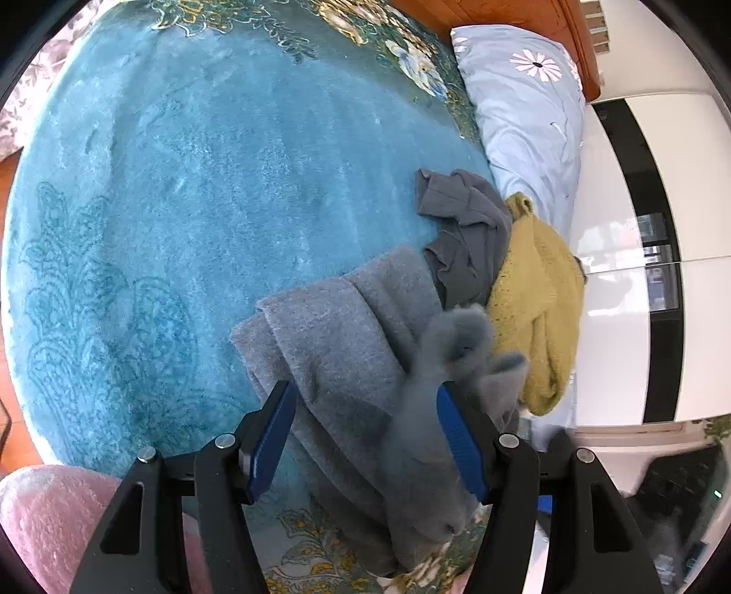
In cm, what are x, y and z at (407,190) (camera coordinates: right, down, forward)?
(5.1, -14.6, 30.6)

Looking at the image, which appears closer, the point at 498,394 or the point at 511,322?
the point at 498,394

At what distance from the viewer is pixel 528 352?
0.319 metres

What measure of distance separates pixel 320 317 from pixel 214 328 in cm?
6.7

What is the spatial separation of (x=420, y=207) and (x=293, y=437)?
0.885ft

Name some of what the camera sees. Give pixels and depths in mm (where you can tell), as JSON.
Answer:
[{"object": "teal blanket", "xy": [174, 206], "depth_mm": 137}, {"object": "crumpled dark grey garment", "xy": [466, 229], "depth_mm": 312}, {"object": "mustard knit", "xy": [539, 297], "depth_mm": 308}, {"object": "pink fuzzy cloth", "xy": [50, 521]}, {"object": "grey sweater", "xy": [347, 361], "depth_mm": 173}, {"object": "pale blue pillow", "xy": [526, 105], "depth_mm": 492}]

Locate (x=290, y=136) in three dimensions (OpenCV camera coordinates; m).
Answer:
(-0.063, -0.152, 0.199)

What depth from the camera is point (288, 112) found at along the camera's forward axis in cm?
19.7

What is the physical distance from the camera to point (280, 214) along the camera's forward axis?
0.192 meters

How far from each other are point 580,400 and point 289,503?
1.964 meters

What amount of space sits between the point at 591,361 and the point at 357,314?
1875 mm

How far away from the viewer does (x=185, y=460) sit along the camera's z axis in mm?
65

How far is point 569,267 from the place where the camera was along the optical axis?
387 millimetres

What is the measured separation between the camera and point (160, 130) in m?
0.123

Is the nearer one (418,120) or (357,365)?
(357,365)

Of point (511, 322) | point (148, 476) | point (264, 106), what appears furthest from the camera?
point (511, 322)

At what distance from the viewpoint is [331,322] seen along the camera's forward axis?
171 millimetres

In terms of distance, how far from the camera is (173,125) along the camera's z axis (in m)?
0.130
